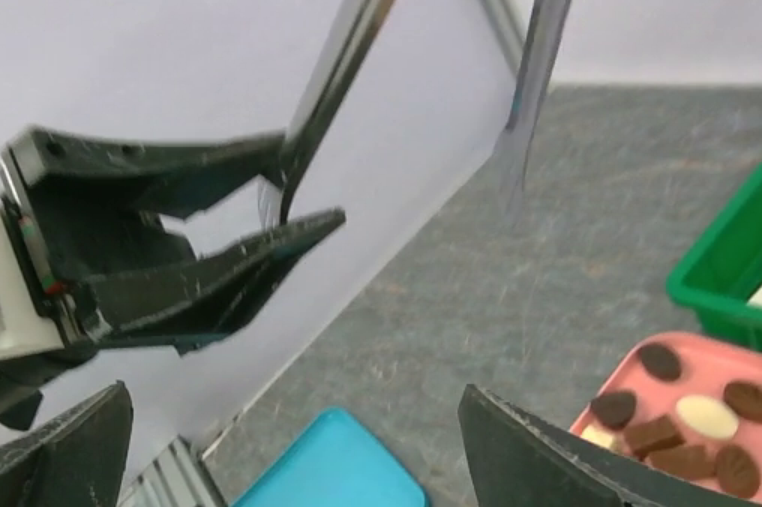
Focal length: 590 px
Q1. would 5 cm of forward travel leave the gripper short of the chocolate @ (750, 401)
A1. Yes.

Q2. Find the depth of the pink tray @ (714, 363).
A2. 44.0 cm.

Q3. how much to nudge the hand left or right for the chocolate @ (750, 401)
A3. Right by 31.2 cm.

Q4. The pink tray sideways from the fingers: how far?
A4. Right by 31.5 cm.

